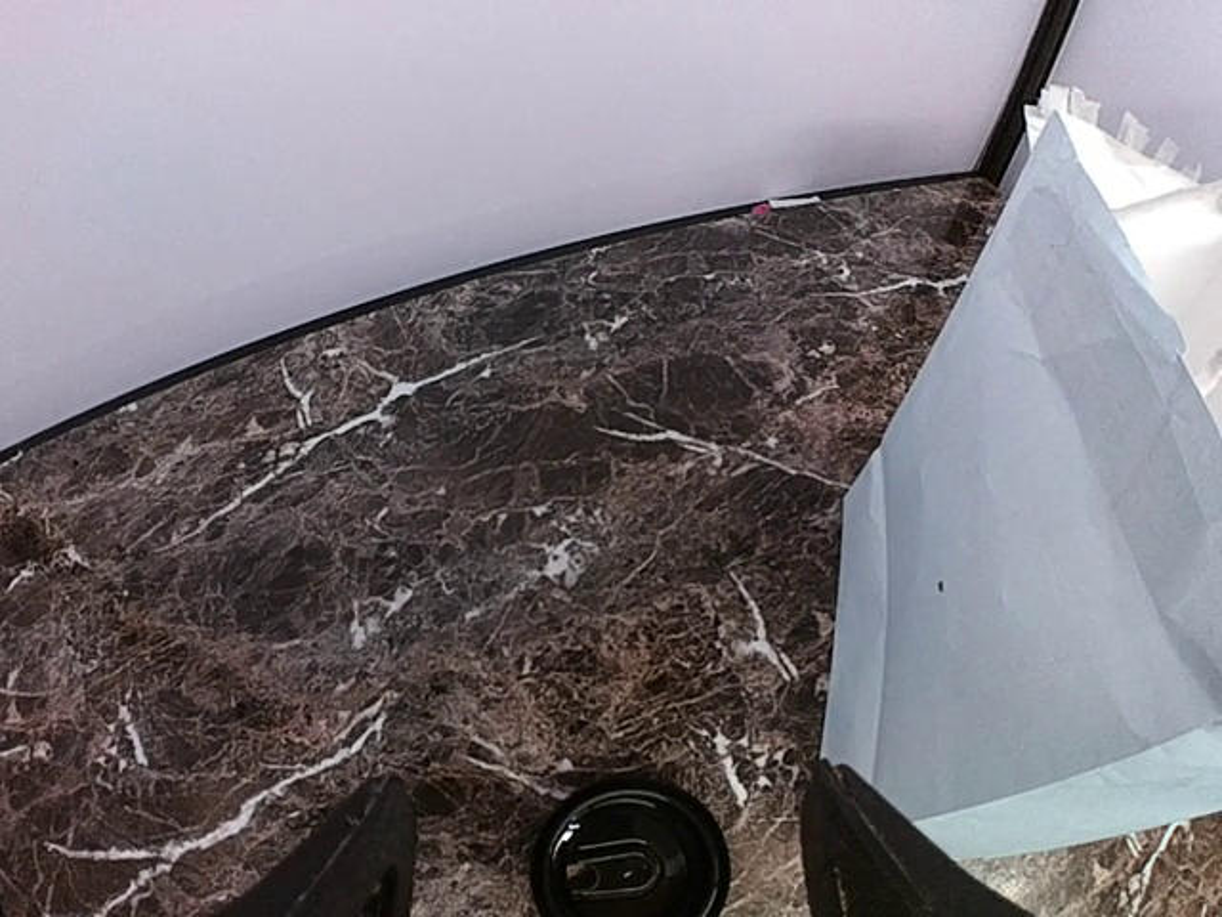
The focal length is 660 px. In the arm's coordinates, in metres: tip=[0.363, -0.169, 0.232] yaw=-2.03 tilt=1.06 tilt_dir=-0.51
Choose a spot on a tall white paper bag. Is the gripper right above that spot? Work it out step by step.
Tall white paper bag: pixel (1032, 535)
Spot straight below the gripper: (570, 856)
Gap right in the picture ≈ 0.129 m
Gap up in the picture ≈ 0.066 m
Picture right, in the arm's axes = (cos(yaw), sin(yaw)) = (cos(-2.03), sin(-2.03)) = (-0.443, -0.896)
Picture up, in the arm's axes = (-sin(yaw), cos(yaw)) = (0.896, -0.443)
Move = gap right * picture right + gap up * picture up = 0.129 * (-0.443, -0.896) + 0.066 * (0.896, -0.443) = (0.002, -0.145) m
New position = tip + move = (0.363, -0.169) + (0.002, -0.145) = (0.365, -0.314) m
Length of the move = sqrt(0.002^2 + (-0.145)^2) = 0.145 m
Lined up (within 0.02 m)? 0.145 >= 0.02, so no
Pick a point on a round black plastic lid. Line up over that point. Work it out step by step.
Round black plastic lid: pixel (631, 854)
Spot straight below the gripper: (570, 856)
Gap right in the picture ≈ 0.028 m
Gap up in the picture ≈ 0.000 m
Picture right, in the arm's axes = (cos(yaw), sin(yaw)) = (cos(-2.03), sin(-2.03)) = (-0.443, -0.896)
Picture up, in the arm's axes = (-sin(yaw), cos(yaw)) = (0.896, -0.443)
Move = gap right * picture right + gap up * picture up = 0.028 * (-0.443, -0.896) + 0.000 * (0.896, -0.443) = (-0.012, -0.025) m
New position = tip + move = (0.363, -0.169) + (-0.012, -0.025) = (0.351, -0.194) m
Length of the move = sqrt((-0.012)^2 + (-0.025)^2) = 0.028 m
Lined up already (within 0.02 m)? 0.028 >= 0.02, so no
